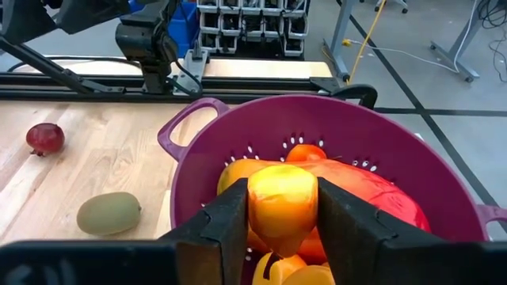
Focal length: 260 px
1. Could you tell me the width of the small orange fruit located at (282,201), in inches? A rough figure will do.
Somewhere near 1 in.
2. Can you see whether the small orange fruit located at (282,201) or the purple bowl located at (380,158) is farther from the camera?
I'd go with the purple bowl.
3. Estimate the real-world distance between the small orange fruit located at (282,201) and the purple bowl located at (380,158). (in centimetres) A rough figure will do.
I get 12 cm.
